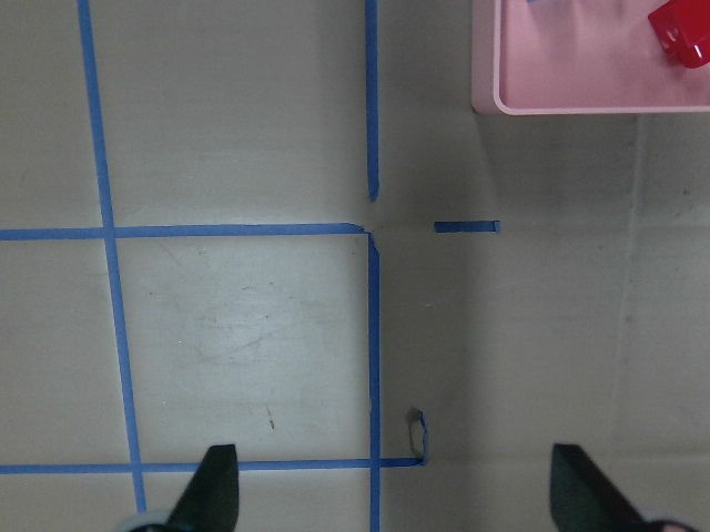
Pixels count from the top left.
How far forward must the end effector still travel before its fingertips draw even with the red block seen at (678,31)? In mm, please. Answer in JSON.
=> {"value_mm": 292}
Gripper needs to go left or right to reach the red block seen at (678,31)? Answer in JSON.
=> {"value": "right"}
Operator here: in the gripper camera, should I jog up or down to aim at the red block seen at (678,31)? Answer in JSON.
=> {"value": "up"}
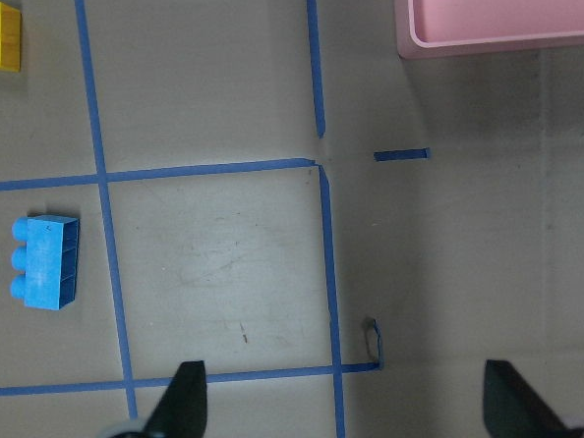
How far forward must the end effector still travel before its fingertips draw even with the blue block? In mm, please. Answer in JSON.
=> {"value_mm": 310}
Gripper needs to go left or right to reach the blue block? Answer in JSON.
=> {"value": "left"}
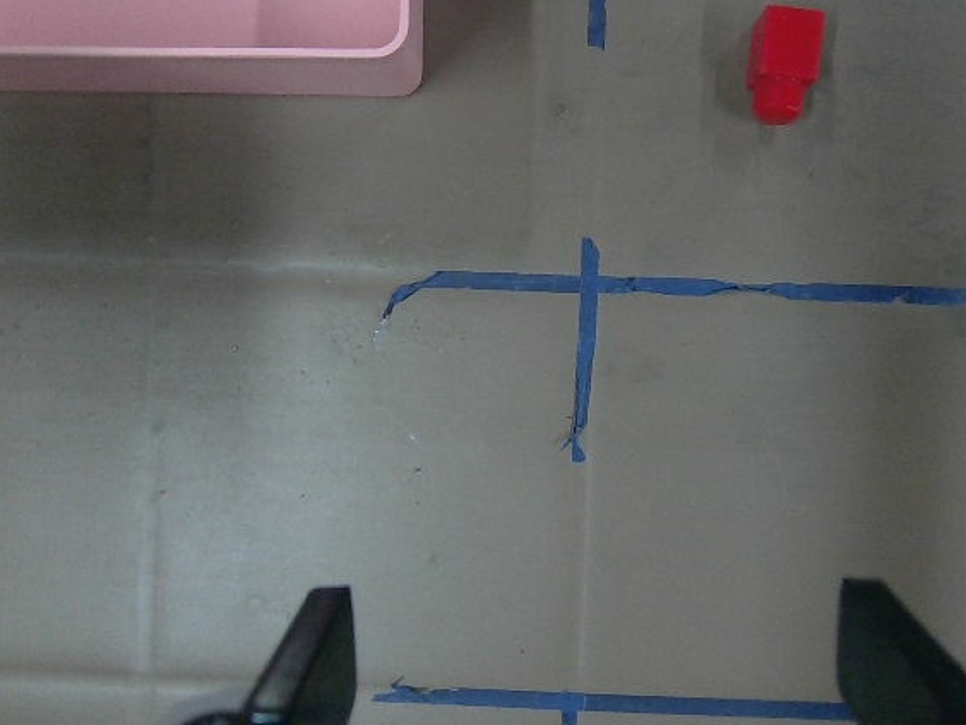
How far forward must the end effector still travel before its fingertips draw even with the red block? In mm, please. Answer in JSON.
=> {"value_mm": 281}
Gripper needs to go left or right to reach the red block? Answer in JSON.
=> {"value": "right"}
